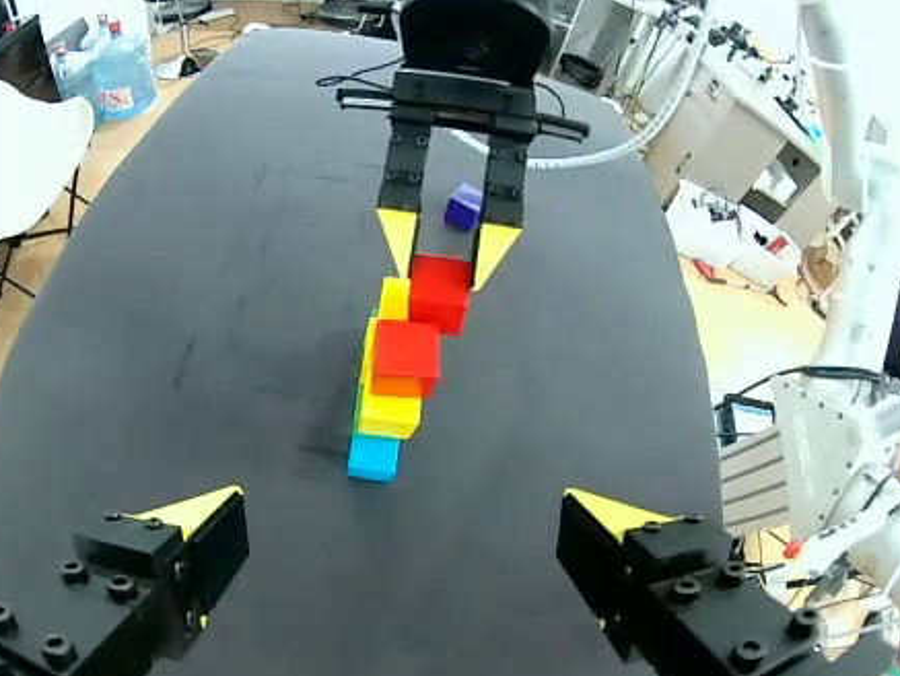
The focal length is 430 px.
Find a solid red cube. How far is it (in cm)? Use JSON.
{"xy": [406, 349], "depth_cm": 21.3}
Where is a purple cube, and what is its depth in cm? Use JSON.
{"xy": [466, 203], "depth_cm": 39.3}
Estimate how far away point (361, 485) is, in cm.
28.9
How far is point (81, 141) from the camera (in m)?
0.90
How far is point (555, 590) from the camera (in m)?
0.27
